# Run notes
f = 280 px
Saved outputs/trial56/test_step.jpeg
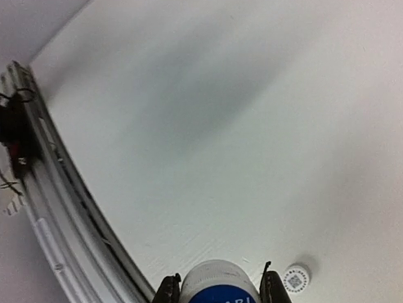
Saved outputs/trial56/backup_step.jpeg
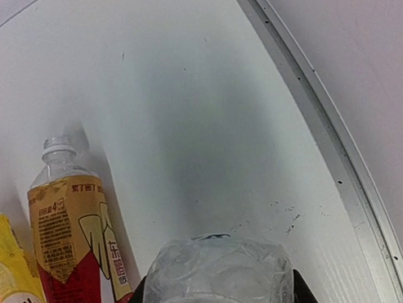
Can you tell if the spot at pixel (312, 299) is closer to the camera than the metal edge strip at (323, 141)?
yes
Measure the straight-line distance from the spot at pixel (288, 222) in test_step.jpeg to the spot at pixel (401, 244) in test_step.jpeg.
Roughly 0.131 metres.
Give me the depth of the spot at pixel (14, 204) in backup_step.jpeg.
About 0.270 metres.
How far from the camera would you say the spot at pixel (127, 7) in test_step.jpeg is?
Roughly 0.489 metres.
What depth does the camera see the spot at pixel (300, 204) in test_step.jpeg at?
I'd say 0.287 metres.
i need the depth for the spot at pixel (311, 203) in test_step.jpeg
I'd estimate 0.283 metres.
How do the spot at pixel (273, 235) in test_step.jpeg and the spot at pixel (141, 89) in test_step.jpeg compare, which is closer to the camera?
I'd say the spot at pixel (273, 235) in test_step.jpeg.
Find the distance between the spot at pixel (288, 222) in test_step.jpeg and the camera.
I'd say 0.285 metres.
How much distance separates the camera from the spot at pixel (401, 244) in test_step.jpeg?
0.235 metres.
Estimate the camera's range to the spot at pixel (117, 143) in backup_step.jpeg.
The camera is 0.262 metres from the spot at pixel (117, 143) in backup_step.jpeg.
